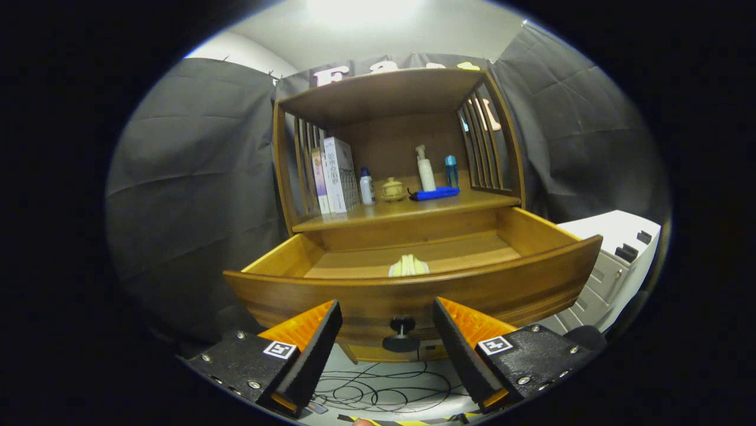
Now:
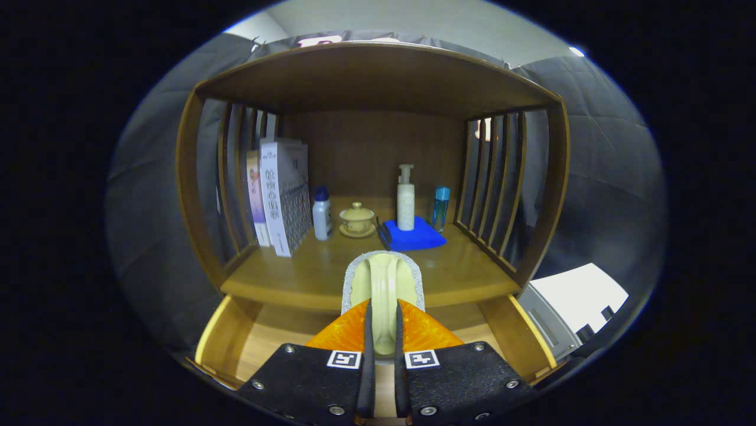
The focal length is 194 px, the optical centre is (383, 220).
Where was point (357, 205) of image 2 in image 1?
[390, 178]
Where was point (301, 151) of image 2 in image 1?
[347, 148]
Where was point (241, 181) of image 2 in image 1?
[309, 166]
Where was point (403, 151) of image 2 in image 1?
[418, 140]
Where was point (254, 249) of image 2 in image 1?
[318, 215]
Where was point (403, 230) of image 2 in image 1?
[427, 191]
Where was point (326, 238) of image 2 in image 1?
[371, 203]
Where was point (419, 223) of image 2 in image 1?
[440, 187]
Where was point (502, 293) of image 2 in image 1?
[505, 203]
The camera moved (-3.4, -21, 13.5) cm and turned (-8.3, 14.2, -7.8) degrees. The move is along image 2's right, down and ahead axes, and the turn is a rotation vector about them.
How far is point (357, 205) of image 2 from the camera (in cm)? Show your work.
In image 1: (390, 178)
Lens distortion: too large to triangulate
Depth ≈ 44.6 cm
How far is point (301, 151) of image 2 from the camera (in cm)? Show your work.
In image 1: (347, 148)
Lens distortion: too large to triangulate
Depth ≈ 38.7 cm
